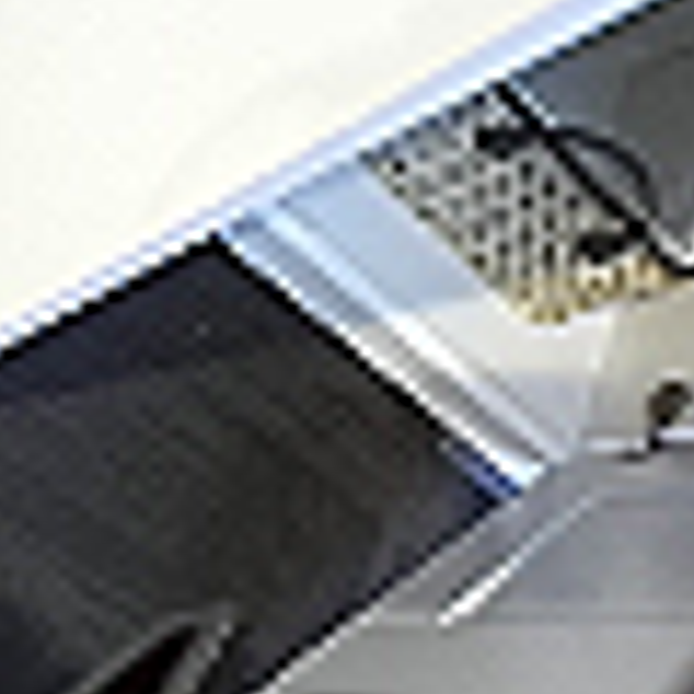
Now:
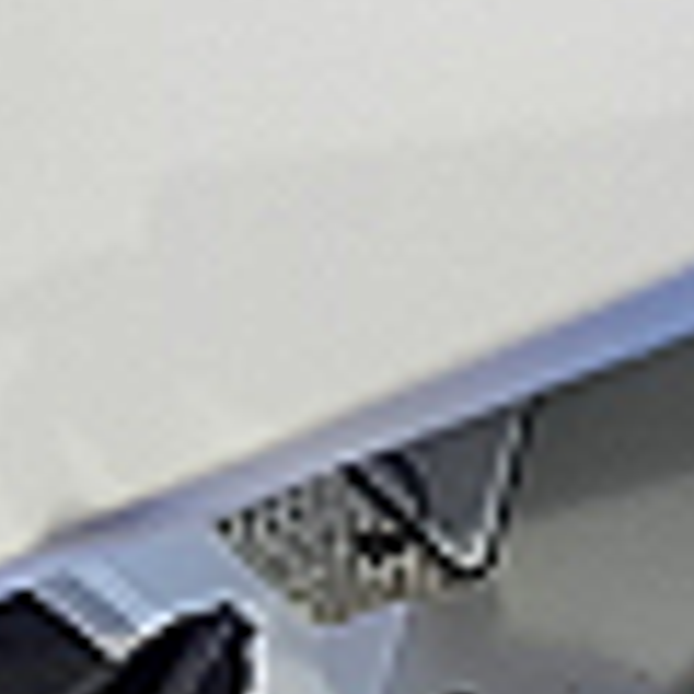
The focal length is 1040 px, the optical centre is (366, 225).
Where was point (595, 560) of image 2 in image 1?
out of view
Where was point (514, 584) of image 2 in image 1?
out of view
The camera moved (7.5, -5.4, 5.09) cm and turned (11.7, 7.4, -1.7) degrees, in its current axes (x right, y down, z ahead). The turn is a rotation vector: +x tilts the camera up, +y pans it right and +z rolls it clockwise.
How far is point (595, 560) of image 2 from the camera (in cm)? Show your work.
In image 1: out of view, so can't triangulate
Depth by eye ≈ 87.2 cm
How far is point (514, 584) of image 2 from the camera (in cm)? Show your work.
In image 1: out of view, so can't triangulate
Depth by eye ≈ 92.3 cm
